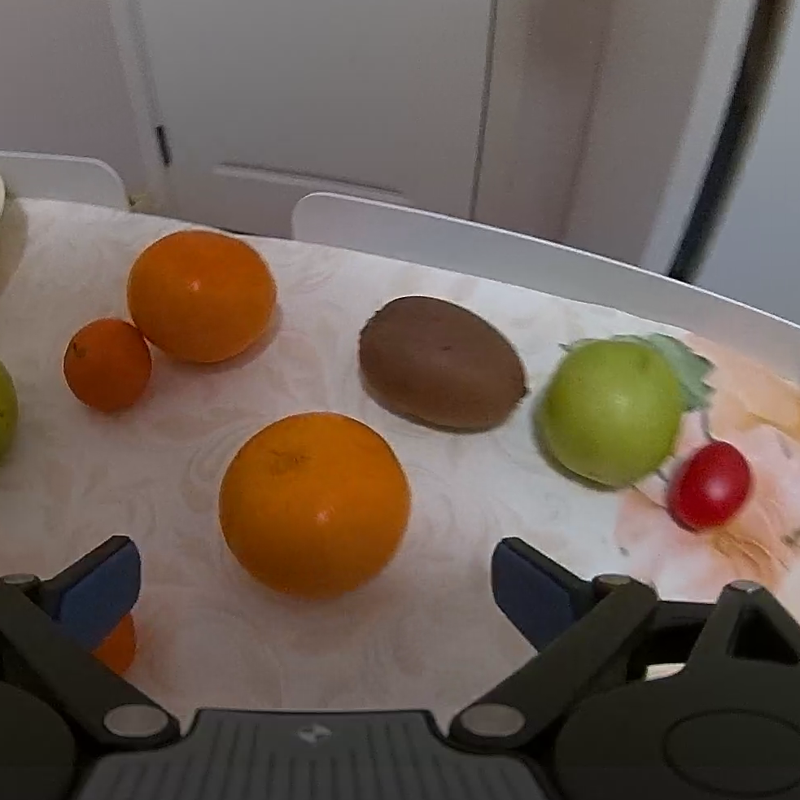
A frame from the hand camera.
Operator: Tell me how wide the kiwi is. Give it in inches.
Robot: 1.8
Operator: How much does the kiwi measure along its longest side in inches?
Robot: 2.5
